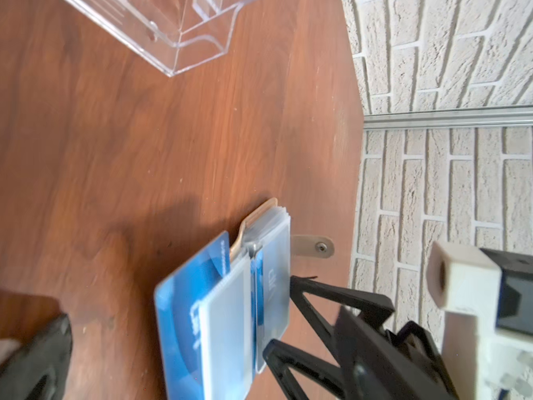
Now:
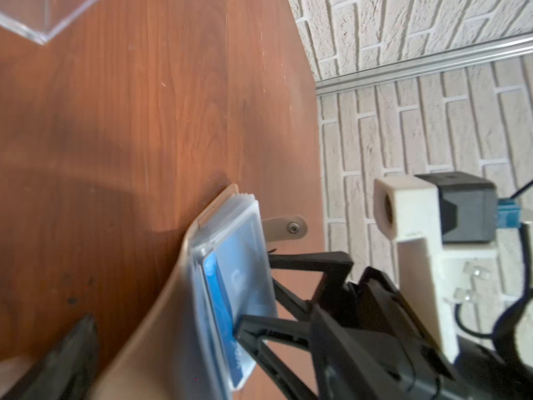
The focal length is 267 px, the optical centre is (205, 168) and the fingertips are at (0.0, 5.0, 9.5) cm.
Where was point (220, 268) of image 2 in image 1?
[263, 264]
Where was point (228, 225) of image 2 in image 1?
[270, 230]
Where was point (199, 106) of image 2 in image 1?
[257, 128]
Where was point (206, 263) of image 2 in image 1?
[257, 257]
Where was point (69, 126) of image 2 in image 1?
[175, 134]
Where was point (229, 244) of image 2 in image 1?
[271, 246]
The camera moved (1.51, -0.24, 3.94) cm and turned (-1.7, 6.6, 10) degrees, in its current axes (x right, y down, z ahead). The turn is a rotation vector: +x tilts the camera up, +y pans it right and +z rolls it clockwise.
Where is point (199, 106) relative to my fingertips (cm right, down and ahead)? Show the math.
In image 1: (257, 128)
Lens distortion: small
With the camera's turn undone = (257, 128) rotated by (1.7, -6.6, -10) degrees = (218, 115)
Disparity in x = 218 - 199 = 19 px
Pixels from centre = 218 - 205 = 13 px
Depth = (focal length * move right - pixels from centre * move ahead) / disparity = (267 * 1.51 - 13 * 3.94) / 19 = (403.17 - 51.22) / 19 = 351.95 / 19 = 18.5 cm
Right of the camera ≈ -0.4 cm
Down from the camera ≈ -4.0 cm
Offset = (right, down, depth) - fingertips = (-0.4, -4.0, 18.5) - (0.0, 5.0, 9.5) = (-0.4, -9.0, 9.0) cm
Is that point where the fingertips would close? no
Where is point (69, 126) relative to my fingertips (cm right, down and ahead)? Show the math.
In image 1: (175, 134)
Lens distortion: small
With the camera's turn undone = (175, 134) rotated by (1.7, -6.6, -10) degrees = (137, 134)
Disparity in x = 137 - 69 = 68 px
Pixels from centre = 137 - 205 = -68 px
Depth = (focal length * move right - pixels from centre * move ahead) / disparity = (267 * 1.51 - (-68) * 3.94) / 68 = (403.17 - (-267.92)) / 68 = 671.09 / 68 = 9.9 cm
Right of the camera ≈ -5.0 cm
Down from the camera ≈ -1.4 cm
Offset = (right, down, depth) - fingertips = (-5.0, -1.4, 9.9) - (0.0, 5.0, 9.5) = (-5.0, -6.4, 0.4) cm
Is that point where the fingertips would close? no
